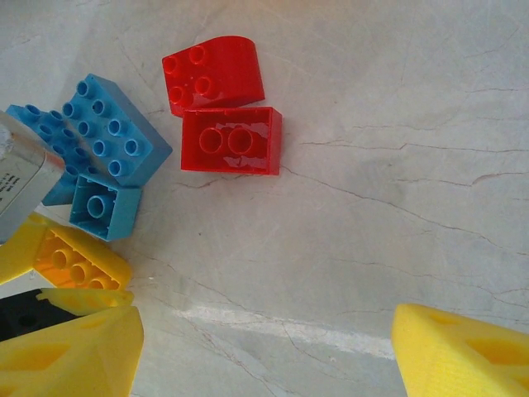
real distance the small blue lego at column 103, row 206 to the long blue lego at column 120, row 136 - 4 centimeters
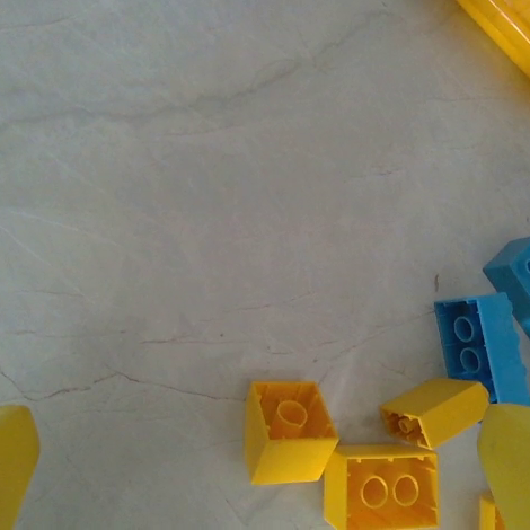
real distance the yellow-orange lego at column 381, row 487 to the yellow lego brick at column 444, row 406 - 5 centimeters
